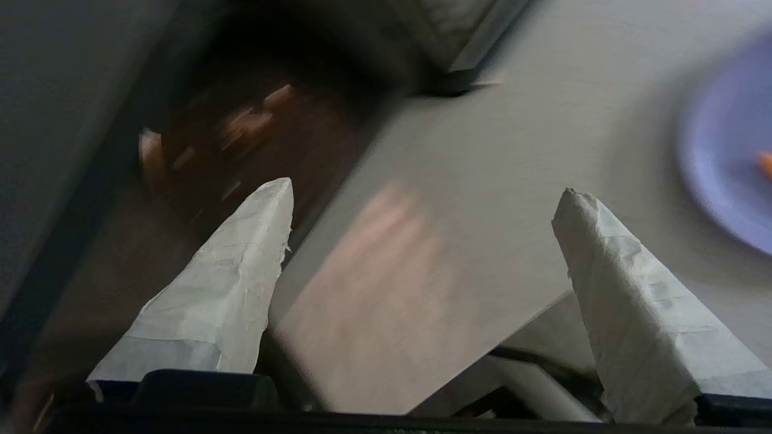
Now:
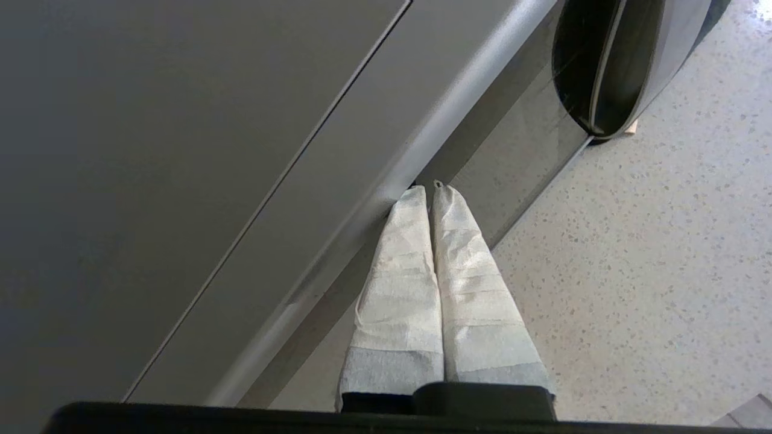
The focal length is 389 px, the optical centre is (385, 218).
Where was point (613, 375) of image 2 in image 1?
[460, 267]
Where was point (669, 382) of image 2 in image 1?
[497, 269]
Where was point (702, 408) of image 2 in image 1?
[516, 287]
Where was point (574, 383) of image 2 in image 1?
[433, 275]
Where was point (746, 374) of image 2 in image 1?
[546, 259]
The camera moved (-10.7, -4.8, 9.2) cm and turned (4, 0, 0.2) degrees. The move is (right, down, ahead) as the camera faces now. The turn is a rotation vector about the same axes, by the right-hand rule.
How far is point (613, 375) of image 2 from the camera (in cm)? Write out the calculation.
Match in image 1: (460, 267)
Lens distortion: small
Without the rotation = (460, 267) rotated by (-4, 0, -0.2) degrees = (461, 295)
Shift in x = 461 - 613 = -152 px
Pixels from centre = 461 - 385 = 76 px
Depth = (focal length * move right - pixels from centre * move ahead) / shift = (389 * (-10.7) - 76 * 9.2) / (-152) = (-4162.3 - 699.2) / (-152) = -4861.5 / (-152) = 32.0 cm
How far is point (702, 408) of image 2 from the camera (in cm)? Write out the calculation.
Match in image 1: (516, 287)
Lens distortion: small
Without the rotation = (516, 287) rotated by (-4, 0, -0.2) degrees = (518, 315)
Shift in x = 518 - 702 = -184 px
Pixels from centre = 518 - 385 = 133 px
Depth = (focal length * move right - pixels from centre * move ahead) / shift = (389 * (-10.7) - 133 * 9.2) / (-184) = (-4162.3 - 1223.6) / (-184) = -5385.9 / (-184) = 29.3 cm
